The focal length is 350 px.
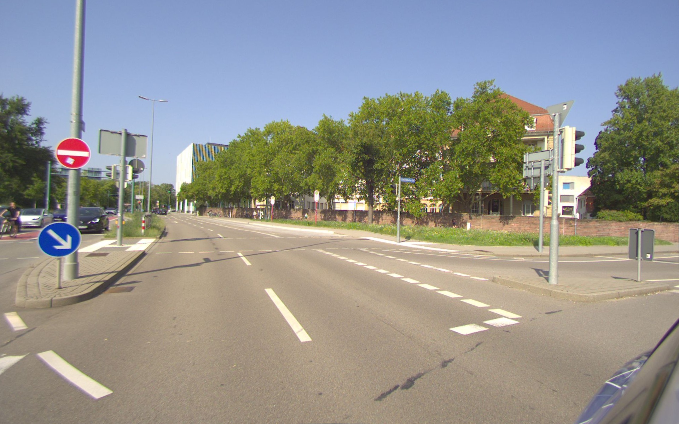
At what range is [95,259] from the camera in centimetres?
921

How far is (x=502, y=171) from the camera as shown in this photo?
41310mm

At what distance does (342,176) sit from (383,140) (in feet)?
51.1

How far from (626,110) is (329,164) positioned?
42.9 m

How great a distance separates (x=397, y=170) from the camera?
5413cm

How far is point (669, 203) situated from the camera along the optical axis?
149ft

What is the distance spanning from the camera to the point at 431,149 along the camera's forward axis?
55.0m

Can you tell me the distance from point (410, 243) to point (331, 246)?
17.9ft

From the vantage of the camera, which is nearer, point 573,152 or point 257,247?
point 573,152

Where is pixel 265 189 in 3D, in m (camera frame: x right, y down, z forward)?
(-11.80, -3.05, 59.47)

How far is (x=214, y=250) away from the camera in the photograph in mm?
12716

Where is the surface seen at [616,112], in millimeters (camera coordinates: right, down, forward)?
(39641, -13005, 49508)

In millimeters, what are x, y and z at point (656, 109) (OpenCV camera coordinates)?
(45685, -13440, 49869)

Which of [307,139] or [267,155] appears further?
[267,155]

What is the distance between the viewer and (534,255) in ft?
54.7

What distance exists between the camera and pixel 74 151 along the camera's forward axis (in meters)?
6.92

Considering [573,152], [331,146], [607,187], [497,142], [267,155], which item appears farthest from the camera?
[607,187]

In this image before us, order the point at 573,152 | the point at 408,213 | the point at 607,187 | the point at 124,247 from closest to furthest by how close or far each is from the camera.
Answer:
the point at 573,152, the point at 124,247, the point at 408,213, the point at 607,187

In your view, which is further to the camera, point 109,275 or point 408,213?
point 408,213

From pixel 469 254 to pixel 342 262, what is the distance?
724 centimetres

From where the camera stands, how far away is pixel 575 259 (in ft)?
48.9

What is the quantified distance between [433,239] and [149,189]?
29025 mm

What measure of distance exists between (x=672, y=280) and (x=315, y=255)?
9.85 m
